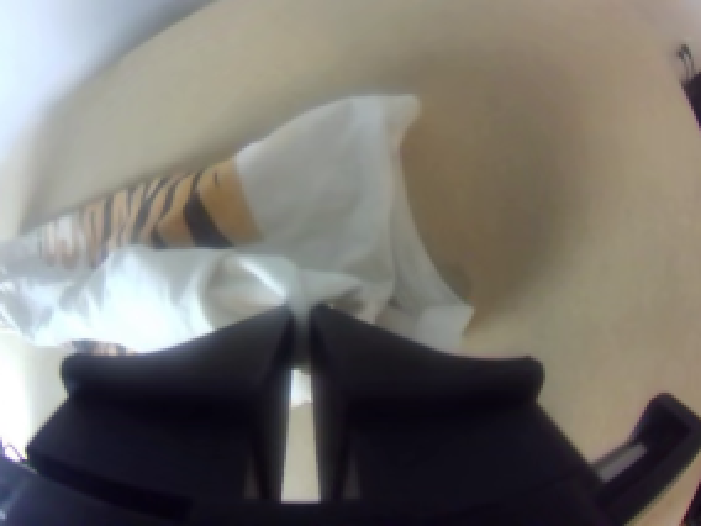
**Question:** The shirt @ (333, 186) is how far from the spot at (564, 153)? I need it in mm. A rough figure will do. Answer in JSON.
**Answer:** {"value_mm": 157}

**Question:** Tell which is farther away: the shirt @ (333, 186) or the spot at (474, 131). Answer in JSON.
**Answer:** {"value": "spot at (474, 131)"}

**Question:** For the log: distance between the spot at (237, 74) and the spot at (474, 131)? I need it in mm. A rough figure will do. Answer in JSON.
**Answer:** {"value_mm": 206}

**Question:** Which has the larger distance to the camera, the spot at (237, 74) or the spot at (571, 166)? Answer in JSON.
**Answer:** {"value": "spot at (237, 74)"}

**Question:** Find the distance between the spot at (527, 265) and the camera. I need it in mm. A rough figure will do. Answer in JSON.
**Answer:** {"value_mm": 186}

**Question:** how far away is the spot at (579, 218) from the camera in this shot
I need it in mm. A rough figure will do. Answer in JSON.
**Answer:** {"value_mm": 178}

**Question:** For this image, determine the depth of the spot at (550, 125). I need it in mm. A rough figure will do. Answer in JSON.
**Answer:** {"value_mm": 185}

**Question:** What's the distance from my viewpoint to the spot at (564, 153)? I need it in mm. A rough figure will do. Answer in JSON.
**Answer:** {"value_mm": 182}

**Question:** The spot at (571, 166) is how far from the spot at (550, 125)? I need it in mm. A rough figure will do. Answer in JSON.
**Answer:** {"value_mm": 31}

